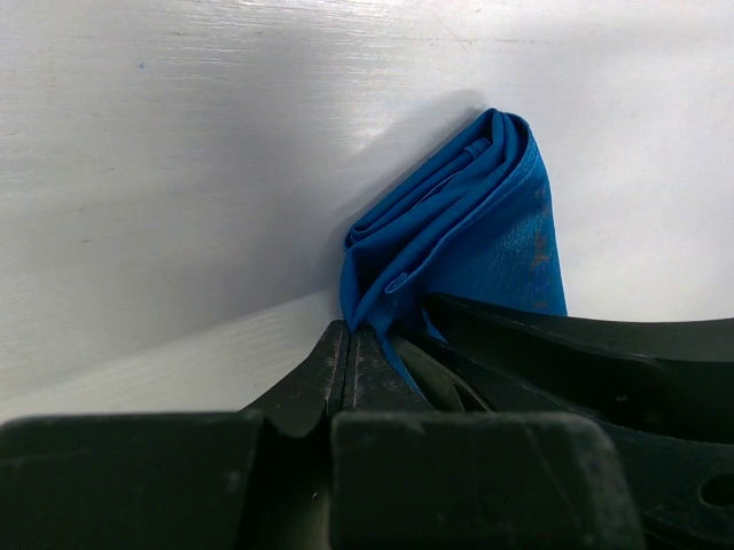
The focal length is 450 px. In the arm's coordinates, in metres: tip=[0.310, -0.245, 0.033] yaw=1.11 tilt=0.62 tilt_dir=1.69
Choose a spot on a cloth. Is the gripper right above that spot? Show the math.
Cloth: pixel (465, 229)
Where the gripper would land: (321, 296)
Error right in the picture ≈ 0.046 m
Error up in the picture ≈ 0.025 m
Picture right, in the arm's axes = (cos(yaw), sin(yaw)) = (cos(1.11), sin(1.11)) = (0.445, 0.896)
Picture up, in the arm's axes = (-sin(yaw), cos(yaw)) = (-0.896, 0.445)
Move = error right * picture right + error up * picture up = 0.046 * (0.445, 0.896) + 0.025 * (-0.896, 0.445) = (-0.002, 0.052) m
Goal = tip + move = (0.310, -0.245) + (-0.002, 0.052) = (0.308, -0.193) m
Distance to move = sqrt((-0.002)^2 + 0.052^2) = 0.052 m
Lined up (within 0.02 m)? 0.052 >= 0.02, so no
